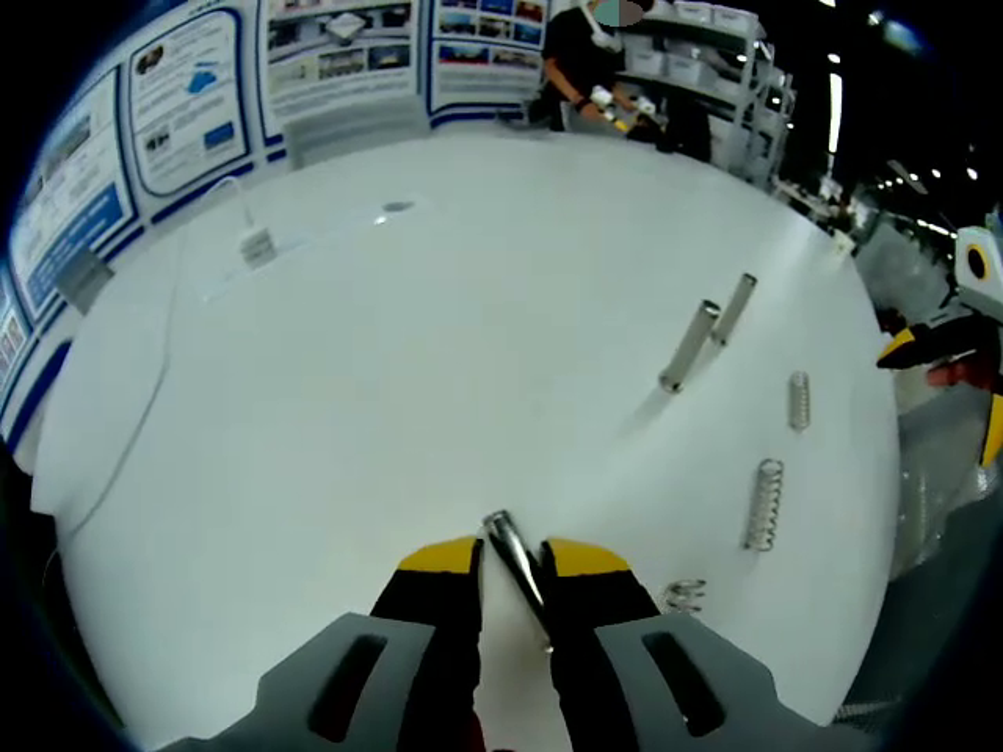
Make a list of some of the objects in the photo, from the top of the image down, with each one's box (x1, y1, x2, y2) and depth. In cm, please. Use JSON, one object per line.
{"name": "white power adapter", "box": [238, 226, 277, 268], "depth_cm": 23.2}
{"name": "metal spring", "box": [744, 459, 784, 551], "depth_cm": 11.7}
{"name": "metal spring", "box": [661, 580, 707, 614], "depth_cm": 10.3}

